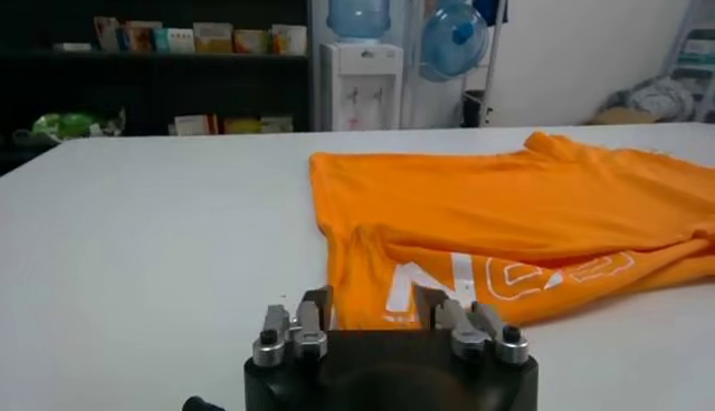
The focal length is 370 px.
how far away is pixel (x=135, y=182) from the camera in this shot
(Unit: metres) That's 0.425 metres.
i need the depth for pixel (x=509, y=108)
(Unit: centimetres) About 208.2 centimetres.
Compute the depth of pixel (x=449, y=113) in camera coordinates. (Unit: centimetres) I'd say 198.6 centimetres.
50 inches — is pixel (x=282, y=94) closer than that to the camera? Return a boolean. false
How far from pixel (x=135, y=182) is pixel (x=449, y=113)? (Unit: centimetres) Best guess: 179.7 centimetres.
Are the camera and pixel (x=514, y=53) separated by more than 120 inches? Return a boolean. false
